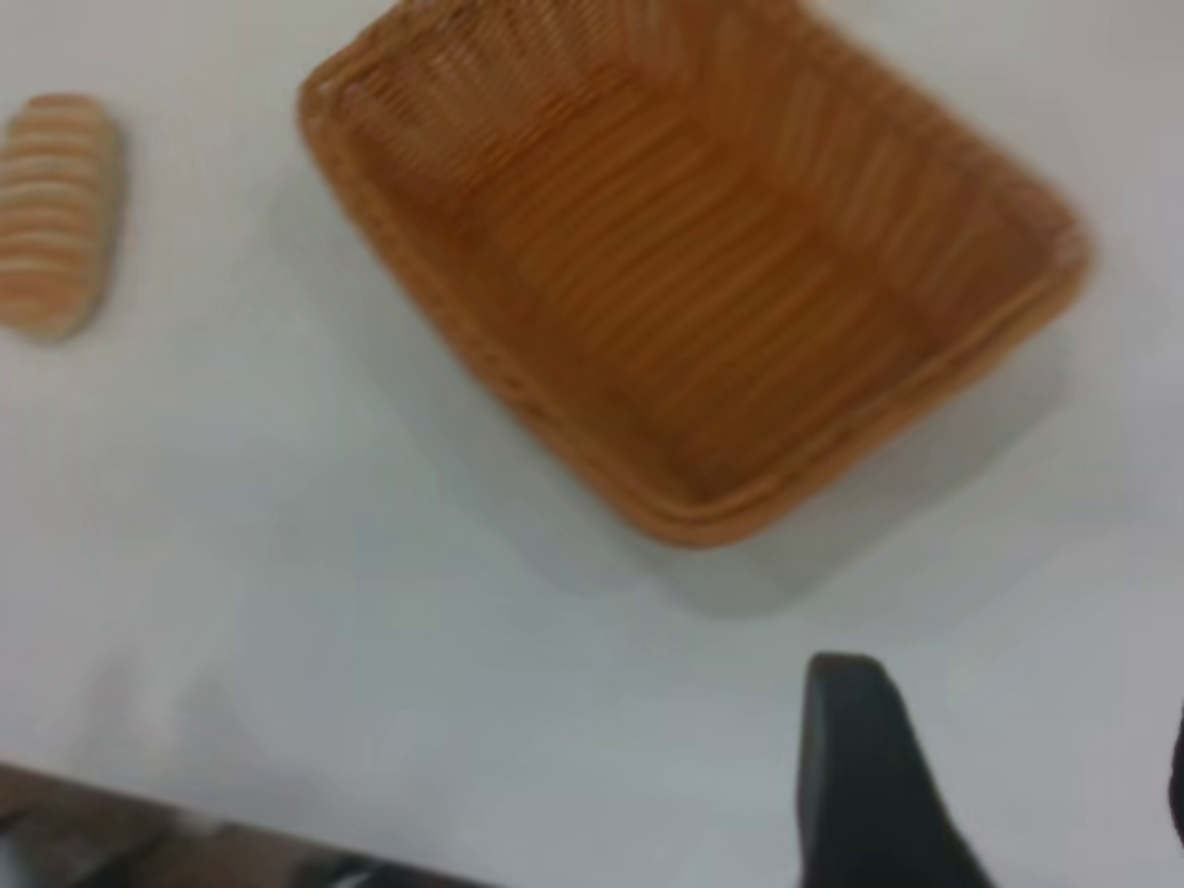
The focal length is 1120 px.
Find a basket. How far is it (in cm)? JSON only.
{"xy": [696, 259], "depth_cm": 51.2}
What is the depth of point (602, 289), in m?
0.515
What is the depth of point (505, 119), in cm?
54.7
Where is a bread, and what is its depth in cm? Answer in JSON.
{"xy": [54, 213], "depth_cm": 58.9}
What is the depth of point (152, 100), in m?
0.644
